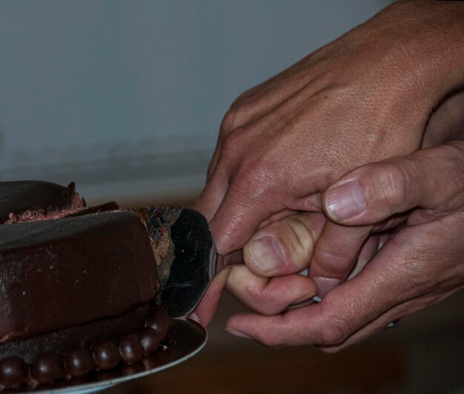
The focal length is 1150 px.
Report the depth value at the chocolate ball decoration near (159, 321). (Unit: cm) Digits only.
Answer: 49.9
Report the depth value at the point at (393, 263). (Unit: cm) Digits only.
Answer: 59.2
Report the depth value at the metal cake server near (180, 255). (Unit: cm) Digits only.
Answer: 55.9
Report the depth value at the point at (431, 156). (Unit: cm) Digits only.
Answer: 56.3
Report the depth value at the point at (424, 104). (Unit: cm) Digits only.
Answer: 57.5
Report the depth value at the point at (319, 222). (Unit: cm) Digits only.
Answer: 63.9
